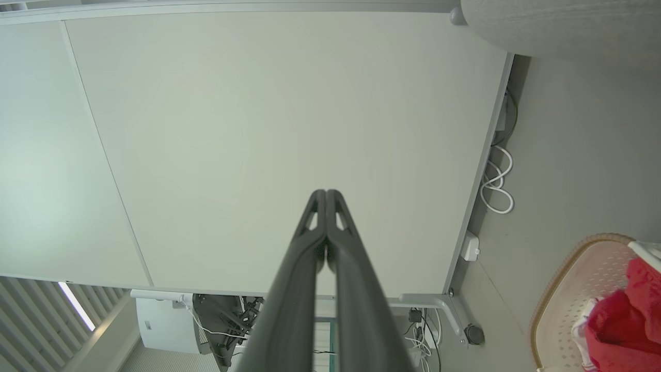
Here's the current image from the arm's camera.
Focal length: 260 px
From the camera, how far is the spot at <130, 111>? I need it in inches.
It's about 27.4 in away.

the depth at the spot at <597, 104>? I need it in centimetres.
The depth is 46.2 cm.

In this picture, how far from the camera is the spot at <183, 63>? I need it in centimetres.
Depth: 64.3 cm.

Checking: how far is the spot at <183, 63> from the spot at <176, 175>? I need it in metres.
~0.335 m

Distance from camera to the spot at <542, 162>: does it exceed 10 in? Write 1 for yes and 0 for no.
1

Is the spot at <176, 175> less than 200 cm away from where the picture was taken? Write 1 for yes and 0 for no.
1

